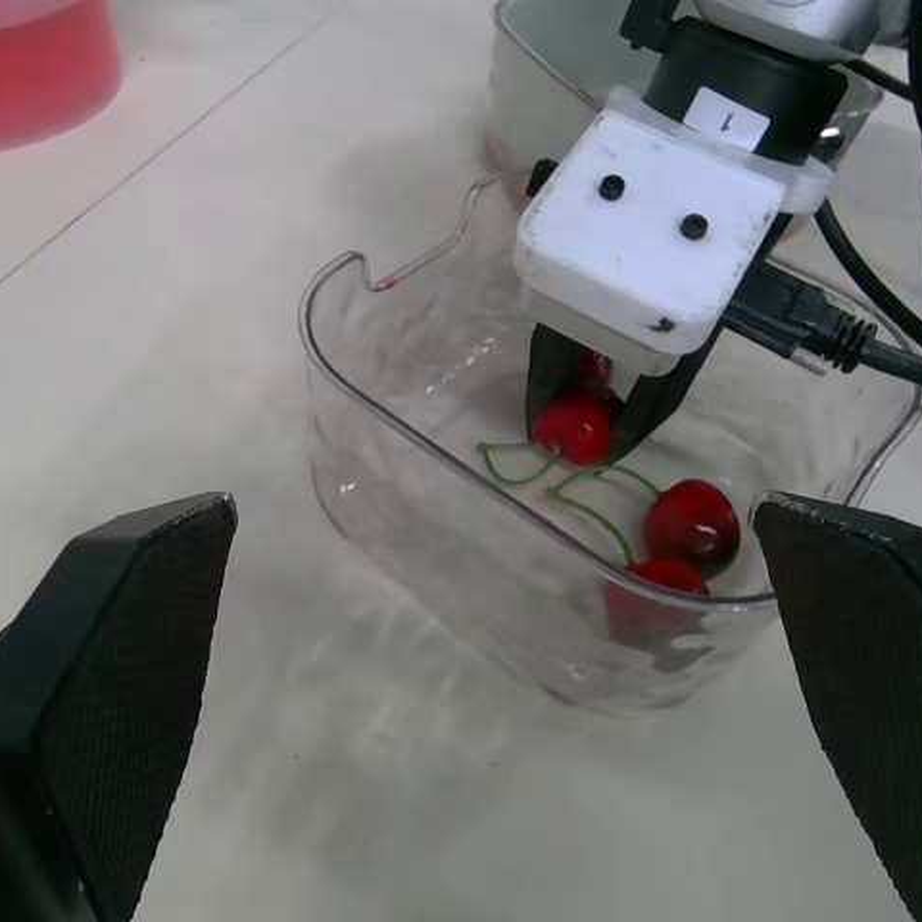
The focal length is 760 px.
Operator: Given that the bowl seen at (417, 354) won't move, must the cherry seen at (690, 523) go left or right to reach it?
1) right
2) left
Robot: 2
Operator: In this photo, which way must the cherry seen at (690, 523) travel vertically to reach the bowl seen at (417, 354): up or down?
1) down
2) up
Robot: 2
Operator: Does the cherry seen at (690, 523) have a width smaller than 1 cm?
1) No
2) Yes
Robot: 1
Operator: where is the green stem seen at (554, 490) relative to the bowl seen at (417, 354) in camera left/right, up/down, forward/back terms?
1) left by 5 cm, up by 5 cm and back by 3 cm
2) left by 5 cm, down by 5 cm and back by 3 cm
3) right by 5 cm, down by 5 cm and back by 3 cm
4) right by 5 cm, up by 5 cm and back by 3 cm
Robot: 3
